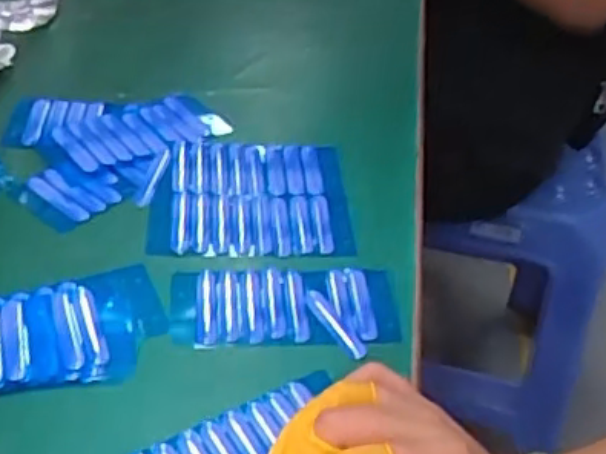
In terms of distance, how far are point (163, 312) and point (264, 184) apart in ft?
0.421

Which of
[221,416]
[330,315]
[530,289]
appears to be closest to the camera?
[221,416]

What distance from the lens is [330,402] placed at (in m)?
0.368

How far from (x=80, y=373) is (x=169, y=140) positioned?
0.204m

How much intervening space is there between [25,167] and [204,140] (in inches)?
4.54

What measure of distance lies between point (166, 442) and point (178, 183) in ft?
0.636

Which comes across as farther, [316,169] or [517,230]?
[517,230]

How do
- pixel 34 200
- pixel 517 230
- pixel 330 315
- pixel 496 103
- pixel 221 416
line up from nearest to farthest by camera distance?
pixel 221 416, pixel 330 315, pixel 34 200, pixel 496 103, pixel 517 230

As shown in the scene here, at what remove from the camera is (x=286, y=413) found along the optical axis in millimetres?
416

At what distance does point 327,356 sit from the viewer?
17.49 inches

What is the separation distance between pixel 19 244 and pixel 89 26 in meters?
0.265

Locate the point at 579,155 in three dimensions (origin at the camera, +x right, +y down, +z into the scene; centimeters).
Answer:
(36.0, -9.3, 113.4)

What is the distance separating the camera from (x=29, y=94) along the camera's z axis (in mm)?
620

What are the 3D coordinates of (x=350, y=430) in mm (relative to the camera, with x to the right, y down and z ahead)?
(19, 82, 352)

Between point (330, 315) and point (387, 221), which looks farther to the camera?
point (387, 221)

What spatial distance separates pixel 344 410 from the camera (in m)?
0.361

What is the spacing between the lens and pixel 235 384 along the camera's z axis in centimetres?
42.7

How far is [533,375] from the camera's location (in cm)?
121.8

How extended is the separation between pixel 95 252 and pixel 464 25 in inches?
21.25

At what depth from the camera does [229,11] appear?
76.1cm

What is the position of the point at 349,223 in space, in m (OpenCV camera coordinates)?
(0.028, -0.002, 0.525)

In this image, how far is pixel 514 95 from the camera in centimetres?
97.5

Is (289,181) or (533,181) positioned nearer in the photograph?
(289,181)
